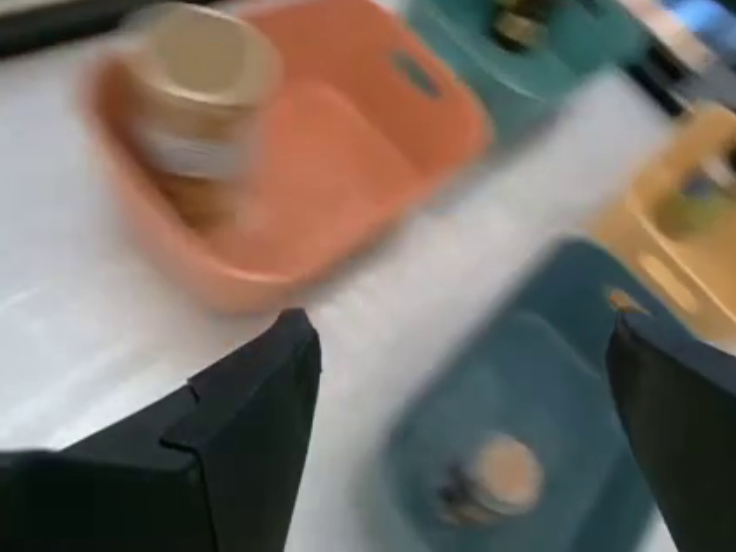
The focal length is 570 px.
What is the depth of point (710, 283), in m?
0.483
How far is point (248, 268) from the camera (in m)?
0.330
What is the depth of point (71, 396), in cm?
26.9
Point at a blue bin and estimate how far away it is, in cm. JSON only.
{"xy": [522, 387], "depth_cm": 36.2}
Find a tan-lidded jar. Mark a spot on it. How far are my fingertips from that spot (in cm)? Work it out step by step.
Where the fingertips would meet: at (462, 340), depth ≈ 11.0 cm
Tan-lidded jar: at (199, 57), depth ≈ 25.0 cm
Forward = object depth - fingertip depth = 25.0 - 11.0 = 14.0 cm
Right of the fingertips ≈ -10.3 cm
Down from the fingertips ≈ -10.0 cm
Straight-line distance = √(forward² + right² + down²) = √(14.0² + (-10.3)² + (-10.0)²) = 20.1 cm
